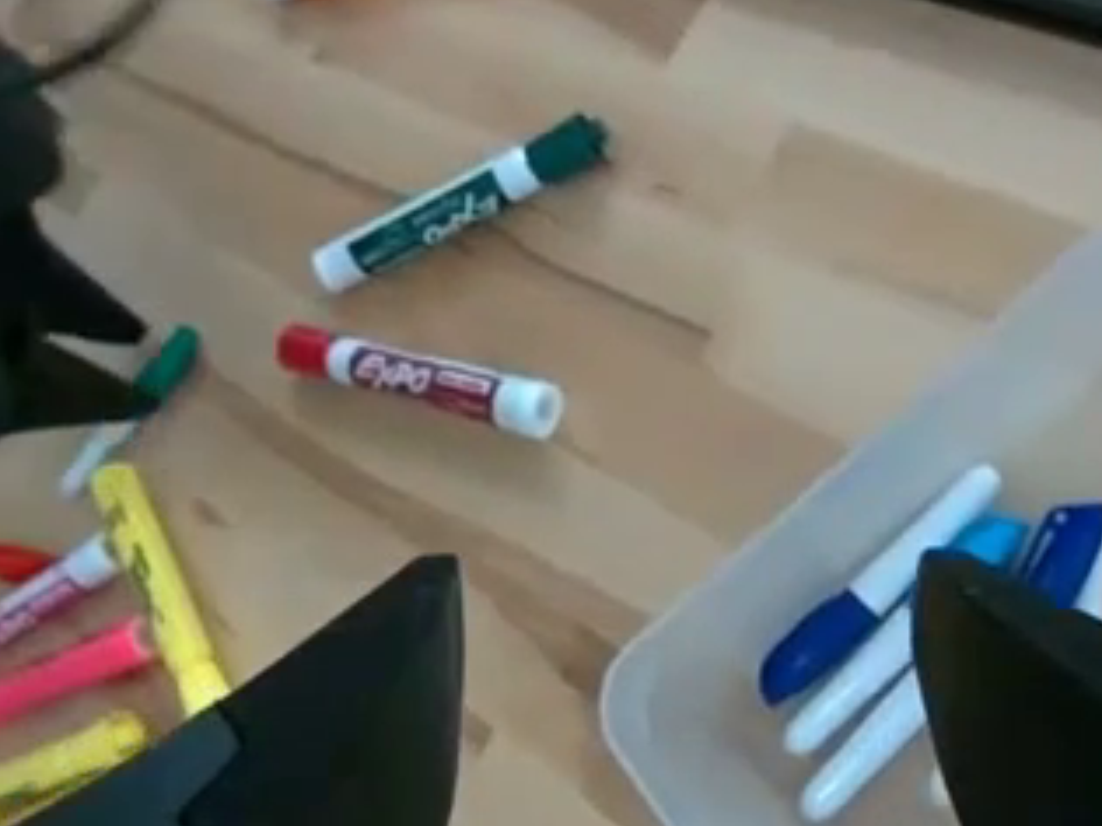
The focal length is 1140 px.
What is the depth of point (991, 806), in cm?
9.0
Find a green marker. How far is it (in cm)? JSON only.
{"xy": [557, 152], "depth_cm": 39.3}
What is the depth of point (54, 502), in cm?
47.7
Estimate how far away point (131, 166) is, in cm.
51.4
